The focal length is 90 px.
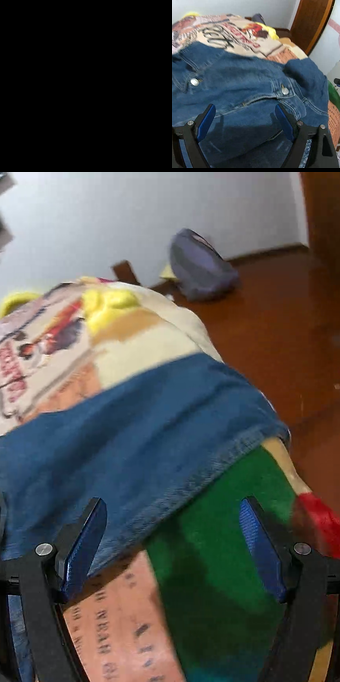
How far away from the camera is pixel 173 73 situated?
0.481ft

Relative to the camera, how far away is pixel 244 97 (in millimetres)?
172

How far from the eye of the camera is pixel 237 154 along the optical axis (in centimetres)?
11.2

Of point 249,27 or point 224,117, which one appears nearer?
point 224,117

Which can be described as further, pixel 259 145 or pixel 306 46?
pixel 306 46

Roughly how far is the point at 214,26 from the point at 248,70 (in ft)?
0.950

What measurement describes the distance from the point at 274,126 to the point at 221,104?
0.112 metres

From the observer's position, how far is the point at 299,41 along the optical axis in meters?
1.693

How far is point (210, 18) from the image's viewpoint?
0.435m

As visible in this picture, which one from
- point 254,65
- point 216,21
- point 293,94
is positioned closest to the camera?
point 293,94

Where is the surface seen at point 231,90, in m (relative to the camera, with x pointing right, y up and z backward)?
(-0.050, -0.014, -0.179)

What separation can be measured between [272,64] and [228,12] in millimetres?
1388

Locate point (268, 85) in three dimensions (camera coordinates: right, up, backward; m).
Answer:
(0.027, -0.004, -0.189)

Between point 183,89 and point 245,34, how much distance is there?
0.332 metres

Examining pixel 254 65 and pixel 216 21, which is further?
pixel 216 21

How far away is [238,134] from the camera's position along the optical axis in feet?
0.446

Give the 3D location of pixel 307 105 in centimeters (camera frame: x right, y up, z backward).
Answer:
(13.1, -5.3, -18.7)

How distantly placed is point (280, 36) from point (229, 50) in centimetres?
175.1

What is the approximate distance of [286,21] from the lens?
5.394 ft

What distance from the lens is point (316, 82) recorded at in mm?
206

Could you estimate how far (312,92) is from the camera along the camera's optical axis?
20.0 centimetres

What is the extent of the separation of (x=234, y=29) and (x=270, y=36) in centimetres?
18.8

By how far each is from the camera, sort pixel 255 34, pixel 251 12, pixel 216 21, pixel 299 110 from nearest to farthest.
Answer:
pixel 299 110
pixel 255 34
pixel 216 21
pixel 251 12
